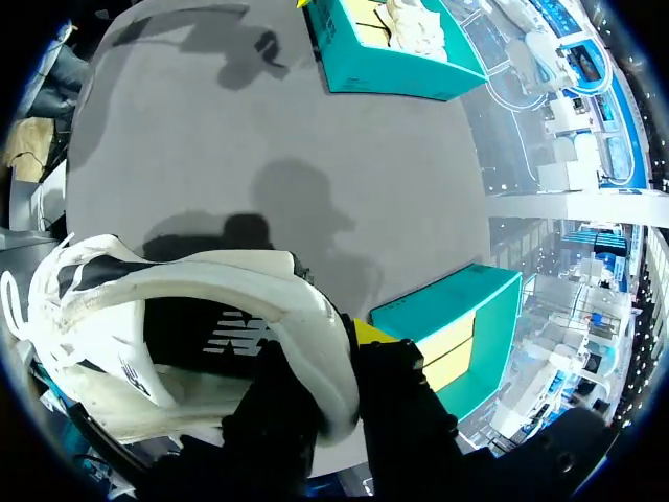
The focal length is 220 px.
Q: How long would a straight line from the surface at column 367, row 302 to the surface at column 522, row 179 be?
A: 65 cm
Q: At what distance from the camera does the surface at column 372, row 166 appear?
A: 37 cm
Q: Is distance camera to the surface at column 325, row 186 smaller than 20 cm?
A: no
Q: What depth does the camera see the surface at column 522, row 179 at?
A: 52 cm
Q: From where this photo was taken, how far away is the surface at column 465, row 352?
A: 50 cm
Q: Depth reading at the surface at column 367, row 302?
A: 39 cm
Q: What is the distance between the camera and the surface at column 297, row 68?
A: 31 cm
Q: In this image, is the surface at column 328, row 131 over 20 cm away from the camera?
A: yes
